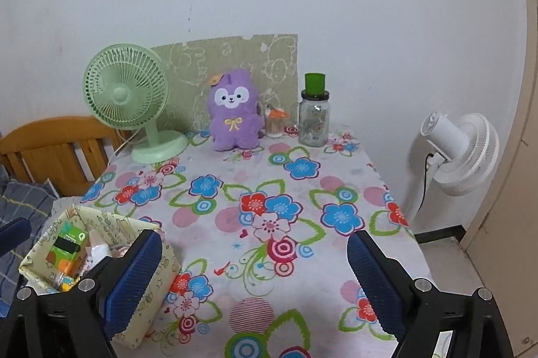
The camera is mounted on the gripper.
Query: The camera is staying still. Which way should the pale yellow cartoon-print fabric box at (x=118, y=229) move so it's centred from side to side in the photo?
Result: Right.
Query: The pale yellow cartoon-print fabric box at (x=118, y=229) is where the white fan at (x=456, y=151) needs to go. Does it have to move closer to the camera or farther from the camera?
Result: Closer.
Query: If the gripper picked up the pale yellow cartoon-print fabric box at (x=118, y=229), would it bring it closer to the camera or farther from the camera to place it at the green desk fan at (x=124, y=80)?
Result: Farther.
